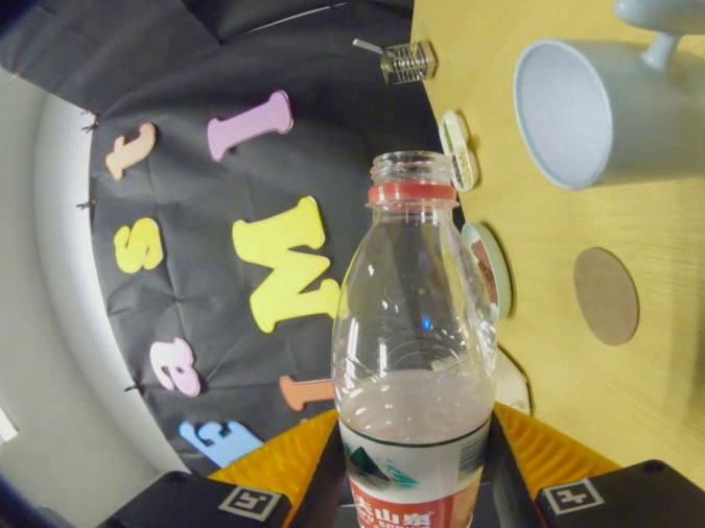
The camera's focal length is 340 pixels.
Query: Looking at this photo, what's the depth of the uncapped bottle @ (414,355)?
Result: It's roughly 9.9 cm from the lens.
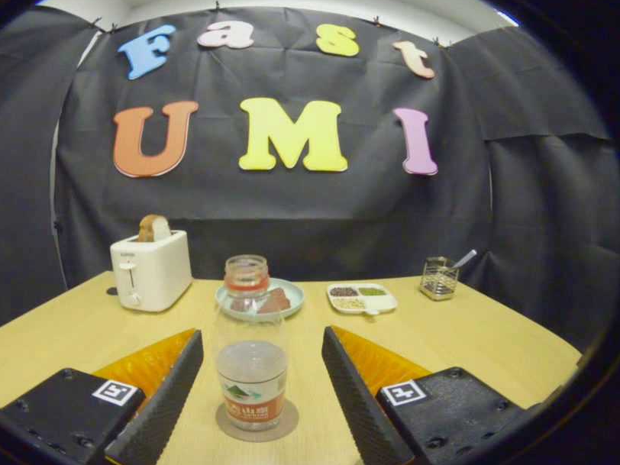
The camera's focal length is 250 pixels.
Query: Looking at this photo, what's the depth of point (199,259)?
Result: It's roughly 69.1 cm from the lens.
